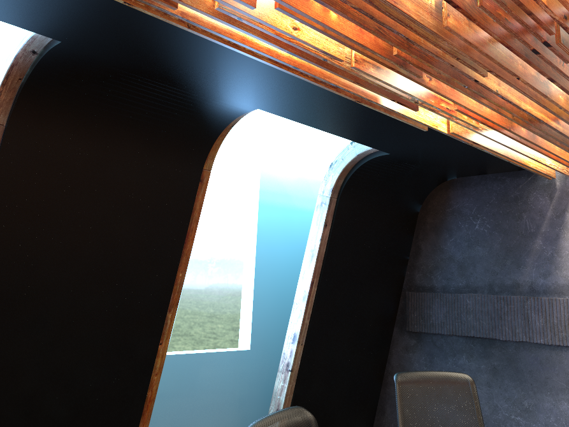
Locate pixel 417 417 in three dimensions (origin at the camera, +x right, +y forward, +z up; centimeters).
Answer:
(84, 372, -127)

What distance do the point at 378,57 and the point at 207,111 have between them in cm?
170

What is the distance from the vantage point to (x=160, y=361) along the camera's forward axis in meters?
4.78

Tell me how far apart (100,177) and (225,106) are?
103cm

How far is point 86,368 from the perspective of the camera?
4308 millimetres

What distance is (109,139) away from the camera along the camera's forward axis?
400 centimetres

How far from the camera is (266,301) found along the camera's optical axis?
668 cm

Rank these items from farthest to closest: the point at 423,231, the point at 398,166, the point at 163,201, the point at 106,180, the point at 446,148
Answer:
the point at 423,231 → the point at 398,166 → the point at 446,148 → the point at 163,201 → the point at 106,180

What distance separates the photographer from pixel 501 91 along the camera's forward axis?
11.1 ft

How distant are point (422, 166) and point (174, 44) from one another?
363cm

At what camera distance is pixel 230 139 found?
21.1 ft

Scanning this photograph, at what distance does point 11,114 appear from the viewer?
352cm

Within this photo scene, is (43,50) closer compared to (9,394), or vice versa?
(43,50)

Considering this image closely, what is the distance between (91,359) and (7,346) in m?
0.63

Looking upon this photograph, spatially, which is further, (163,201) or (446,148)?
(446,148)

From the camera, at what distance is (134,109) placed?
3.95 metres

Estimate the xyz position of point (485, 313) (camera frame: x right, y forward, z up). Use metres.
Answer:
(2.17, 6.20, -1.07)

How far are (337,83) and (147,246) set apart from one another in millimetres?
2044

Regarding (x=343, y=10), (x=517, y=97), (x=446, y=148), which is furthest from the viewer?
(x=446, y=148)

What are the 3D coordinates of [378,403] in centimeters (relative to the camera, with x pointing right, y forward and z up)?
(113, 706, -225)

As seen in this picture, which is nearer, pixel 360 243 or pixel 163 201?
pixel 163 201

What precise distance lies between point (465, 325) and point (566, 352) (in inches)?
41.2

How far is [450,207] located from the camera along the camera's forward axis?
21.7ft
